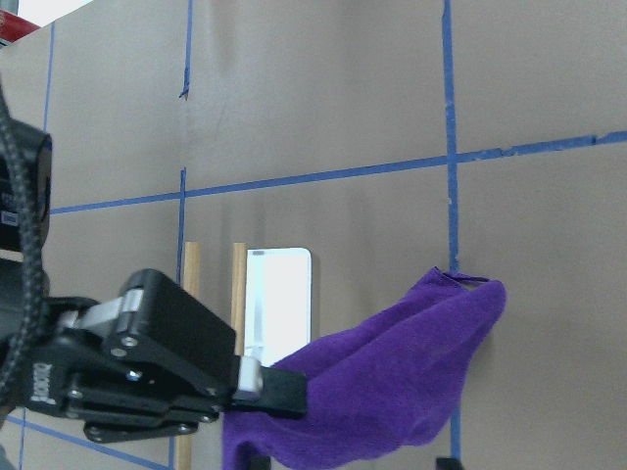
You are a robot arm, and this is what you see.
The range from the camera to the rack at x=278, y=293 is 0.58 metres.
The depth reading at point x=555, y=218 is 0.42 metres.
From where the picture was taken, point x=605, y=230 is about 0.40 metres away.
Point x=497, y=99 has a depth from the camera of 0.46 metres.
